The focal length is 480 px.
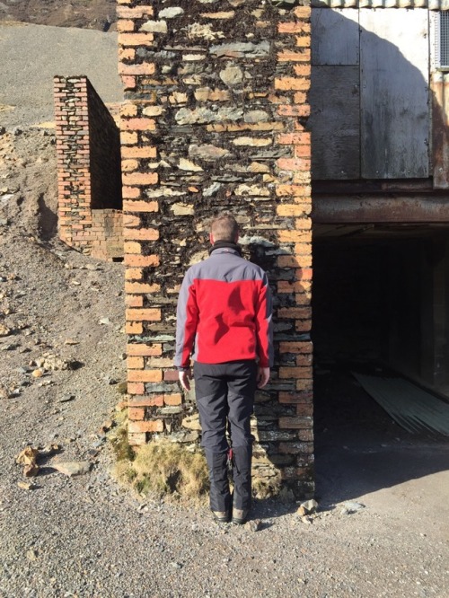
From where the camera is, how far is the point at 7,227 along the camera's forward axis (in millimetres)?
7875

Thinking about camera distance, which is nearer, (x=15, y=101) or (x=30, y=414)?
(x=30, y=414)

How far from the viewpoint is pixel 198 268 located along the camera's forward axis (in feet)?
9.78

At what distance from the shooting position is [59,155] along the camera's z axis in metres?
7.93

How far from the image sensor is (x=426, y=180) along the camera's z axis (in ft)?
14.1

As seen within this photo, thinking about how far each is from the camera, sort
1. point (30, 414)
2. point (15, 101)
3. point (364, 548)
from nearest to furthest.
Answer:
point (364, 548), point (30, 414), point (15, 101)

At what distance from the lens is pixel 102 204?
862 centimetres

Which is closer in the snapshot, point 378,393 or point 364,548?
point 364,548

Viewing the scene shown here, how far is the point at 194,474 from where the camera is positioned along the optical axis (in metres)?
3.24

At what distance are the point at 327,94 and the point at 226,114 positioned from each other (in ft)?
4.29

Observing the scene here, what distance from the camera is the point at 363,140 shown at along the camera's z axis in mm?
4207

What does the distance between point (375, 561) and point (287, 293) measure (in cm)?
171

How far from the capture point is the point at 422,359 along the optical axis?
750cm

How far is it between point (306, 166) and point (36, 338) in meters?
3.87

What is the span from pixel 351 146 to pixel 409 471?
2774mm

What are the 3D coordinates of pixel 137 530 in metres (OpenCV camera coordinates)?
(-0.52, 1.39, 2.89)

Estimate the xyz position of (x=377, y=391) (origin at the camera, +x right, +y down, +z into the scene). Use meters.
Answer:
(2.18, 1.31, 6.86)

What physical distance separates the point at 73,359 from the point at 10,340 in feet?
2.82

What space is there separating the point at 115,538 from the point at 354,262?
860cm

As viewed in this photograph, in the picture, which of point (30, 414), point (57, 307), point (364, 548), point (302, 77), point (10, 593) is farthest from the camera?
point (57, 307)

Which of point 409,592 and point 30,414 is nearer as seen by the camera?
point 409,592

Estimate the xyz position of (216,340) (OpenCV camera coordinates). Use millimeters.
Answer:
(-46, 253, 2928)

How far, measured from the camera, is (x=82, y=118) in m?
7.86
